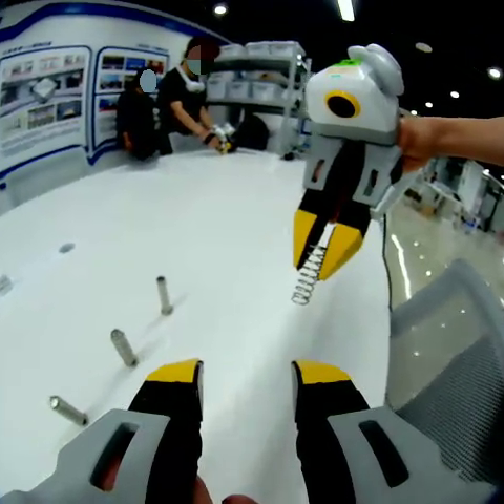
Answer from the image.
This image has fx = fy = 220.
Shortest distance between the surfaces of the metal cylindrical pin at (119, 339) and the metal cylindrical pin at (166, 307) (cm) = 7.6 cm
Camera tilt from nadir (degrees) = 57°
